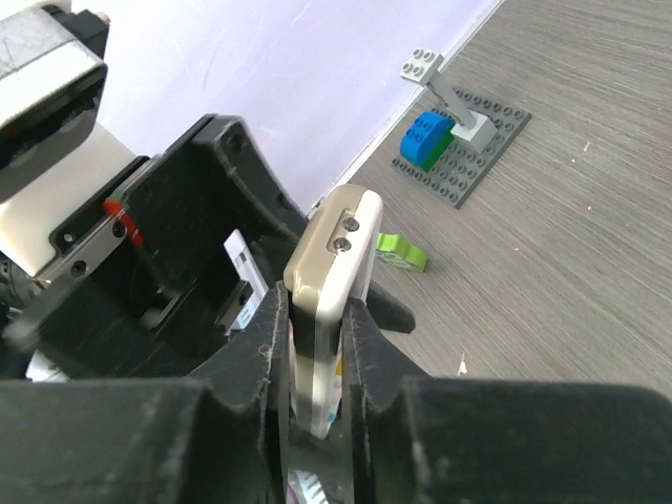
What is the true 3D distance from the point at x=548, y=355 to the point at x=636, y=133?
Options: 0.608 meters | 0.364 meters | 0.218 meters | 0.131 meters
0.218 meters

What's the camera depth reading for the point at x=334, y=279?
Options: 0.071 meters | 0.121 meters
0.121 meters

Tell me the distance from the viewpoint to the point at x=636, y=133.
Options: 0.766 meters | 0.415 meters | 1.413 meters
0.415 meters

need distance the point at x=532, y=141 to the point at x=334, y=279
Options: 0.436 meters | 0.690 meters
0.436 meters

So how far away from us is the point at x=592, y=322 in this picture?
Options: 0.380 meters | 0.644 meters
0.380 meters

